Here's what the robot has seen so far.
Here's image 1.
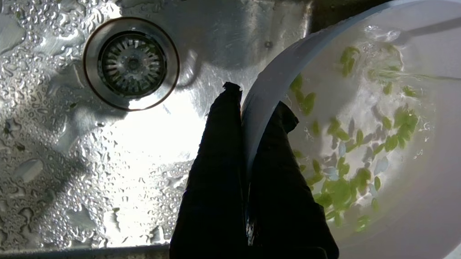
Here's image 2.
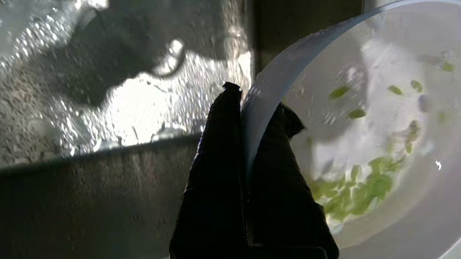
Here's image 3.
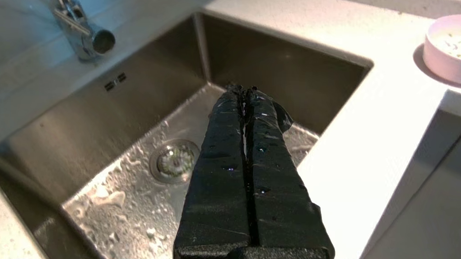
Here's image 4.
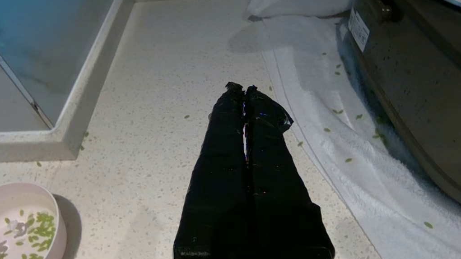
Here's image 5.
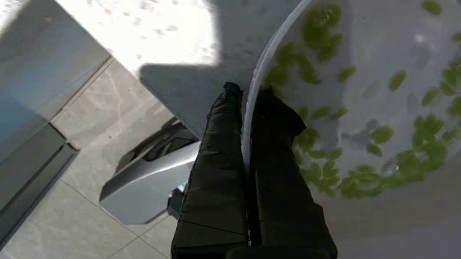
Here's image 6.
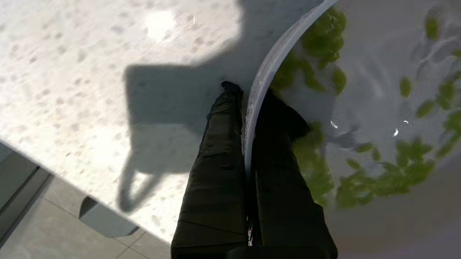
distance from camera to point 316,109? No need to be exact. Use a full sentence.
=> Point 316,109 lies at roughly 15 cm from the camera.
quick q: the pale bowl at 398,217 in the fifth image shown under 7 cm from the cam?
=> No.
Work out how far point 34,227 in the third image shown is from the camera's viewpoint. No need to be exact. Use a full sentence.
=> By my estimate, point 34,227 in the third image shown is 37 cm from the camera.
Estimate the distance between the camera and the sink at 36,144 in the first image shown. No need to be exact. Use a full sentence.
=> The sink at 36,144 in the first image shown has a depth from the camera of 36 cm.
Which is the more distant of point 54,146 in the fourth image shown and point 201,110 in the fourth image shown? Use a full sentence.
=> Between point 54,146 in the fourth image shown and point 201,110 in the fourth image shown, the more distant from the lens is point 201,110 in the fourth image shown.
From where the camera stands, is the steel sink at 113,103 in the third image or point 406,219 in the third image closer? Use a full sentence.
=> Between the steel sink at 113,103 in the third image and point 406,219 in the third image, the one that comes first in depth is the steel sink at 113,103 in the third image.
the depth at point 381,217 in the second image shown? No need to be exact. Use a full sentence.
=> The distance between the camera and point 381,217 in the second image shown comes out to 19 cm.
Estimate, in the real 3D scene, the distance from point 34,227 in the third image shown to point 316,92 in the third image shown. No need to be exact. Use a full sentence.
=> The 3D distance between point 34,227 in the third image shown and point 316,92 in the third image shown comes to 53 cm.
